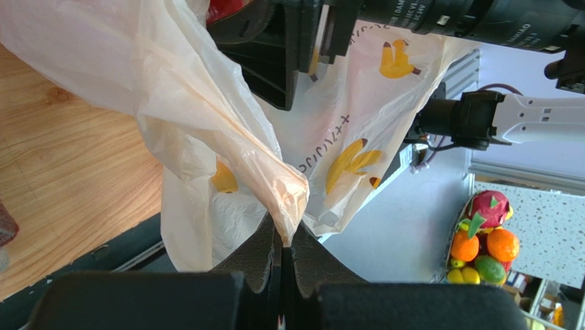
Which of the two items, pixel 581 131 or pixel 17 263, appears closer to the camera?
pixel 17 263

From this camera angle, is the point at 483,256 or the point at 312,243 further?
the point at 483,256

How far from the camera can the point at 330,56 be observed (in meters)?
0.190

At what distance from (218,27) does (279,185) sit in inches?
3.83

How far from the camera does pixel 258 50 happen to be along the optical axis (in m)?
0.178

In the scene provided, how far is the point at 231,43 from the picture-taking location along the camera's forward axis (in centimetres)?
16.3

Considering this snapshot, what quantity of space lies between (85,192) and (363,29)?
0.767 ft

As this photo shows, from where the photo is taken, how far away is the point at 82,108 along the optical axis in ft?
0.753

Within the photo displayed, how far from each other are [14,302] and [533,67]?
929mm

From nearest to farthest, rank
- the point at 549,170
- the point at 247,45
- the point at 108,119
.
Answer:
1. the point at 247,45
2. the point at 108,119
3. the point at 549,170

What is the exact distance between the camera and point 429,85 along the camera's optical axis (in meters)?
0.218

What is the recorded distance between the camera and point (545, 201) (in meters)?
2.068

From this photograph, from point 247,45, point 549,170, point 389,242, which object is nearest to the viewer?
point 247,45

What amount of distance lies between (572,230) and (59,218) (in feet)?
8.660

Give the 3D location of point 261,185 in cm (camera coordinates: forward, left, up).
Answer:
(10.8, 1.0, -0.7)

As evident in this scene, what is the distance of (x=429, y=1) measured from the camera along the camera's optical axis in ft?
0.500

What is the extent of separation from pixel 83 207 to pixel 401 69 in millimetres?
250

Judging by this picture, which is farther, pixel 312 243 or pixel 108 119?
pixel 108 119

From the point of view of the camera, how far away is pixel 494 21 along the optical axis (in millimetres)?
154

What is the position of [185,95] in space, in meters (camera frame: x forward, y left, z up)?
(0.115, 0.038, 0.025)

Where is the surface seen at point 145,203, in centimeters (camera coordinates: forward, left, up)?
(27.6, 12.5, -3.3)

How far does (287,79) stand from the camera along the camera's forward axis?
16.9cm

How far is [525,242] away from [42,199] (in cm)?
272.3
